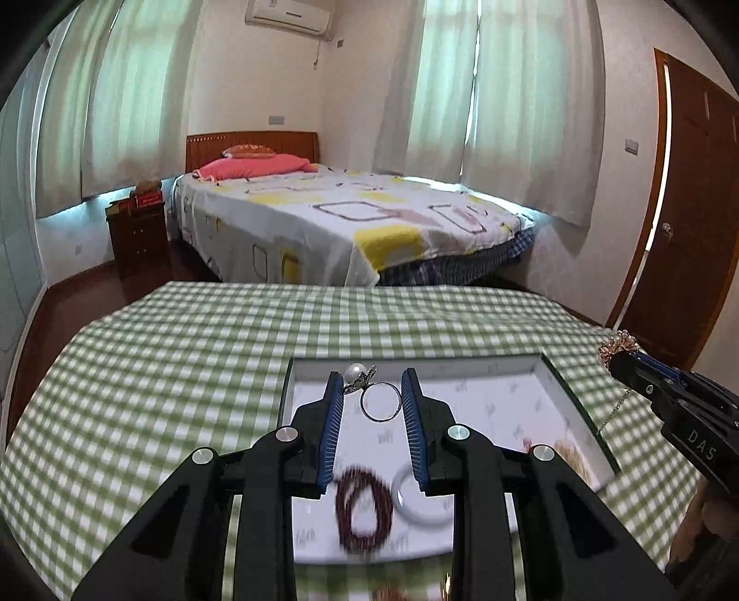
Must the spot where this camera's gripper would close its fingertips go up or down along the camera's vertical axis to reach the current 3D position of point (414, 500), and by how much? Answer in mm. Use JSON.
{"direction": "down", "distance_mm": 129}

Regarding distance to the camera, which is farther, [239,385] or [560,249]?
[560,249]

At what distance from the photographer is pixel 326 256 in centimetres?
62.8

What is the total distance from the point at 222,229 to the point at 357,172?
152.5 centimetres

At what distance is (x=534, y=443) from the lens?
0.833ft

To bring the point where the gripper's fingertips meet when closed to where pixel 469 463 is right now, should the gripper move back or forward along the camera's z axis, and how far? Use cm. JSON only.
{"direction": "back", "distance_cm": 6.9}

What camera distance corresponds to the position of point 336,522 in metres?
0.18

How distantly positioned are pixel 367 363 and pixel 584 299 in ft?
5.82

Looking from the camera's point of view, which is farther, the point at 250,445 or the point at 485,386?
the point at 485,386

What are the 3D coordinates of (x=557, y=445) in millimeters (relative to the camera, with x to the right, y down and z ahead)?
(209, 154, 245)

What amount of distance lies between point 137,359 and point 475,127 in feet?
6.54

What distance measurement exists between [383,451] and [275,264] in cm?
67.1

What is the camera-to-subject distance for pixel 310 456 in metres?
0.07

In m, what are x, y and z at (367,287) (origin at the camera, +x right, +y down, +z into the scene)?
(-0.013, -0.046, 0.586)

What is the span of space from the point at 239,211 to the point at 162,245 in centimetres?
124.5

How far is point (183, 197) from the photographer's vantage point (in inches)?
57.13

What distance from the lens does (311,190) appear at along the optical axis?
1.14 m

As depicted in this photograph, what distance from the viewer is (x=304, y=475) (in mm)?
62

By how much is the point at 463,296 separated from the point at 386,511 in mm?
465

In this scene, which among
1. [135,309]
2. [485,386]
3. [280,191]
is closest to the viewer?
[485,386]

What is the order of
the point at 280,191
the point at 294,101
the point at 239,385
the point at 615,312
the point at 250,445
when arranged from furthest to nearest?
the point at 294,101 → the point at 615,312 → the point at 280,191 → the point at 239,385 → the point at 250,445

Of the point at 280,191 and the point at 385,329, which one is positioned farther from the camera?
the point at 280,191

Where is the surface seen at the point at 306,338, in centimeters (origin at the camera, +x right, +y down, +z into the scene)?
(-9.3, 4.0, 38.5)

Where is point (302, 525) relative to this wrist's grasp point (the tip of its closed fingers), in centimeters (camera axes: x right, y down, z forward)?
(-5.6, 13.6, 4.1)

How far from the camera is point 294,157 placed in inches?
80.15

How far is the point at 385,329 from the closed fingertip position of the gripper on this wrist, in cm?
28.7

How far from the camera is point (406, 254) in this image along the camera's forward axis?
686 millimetres
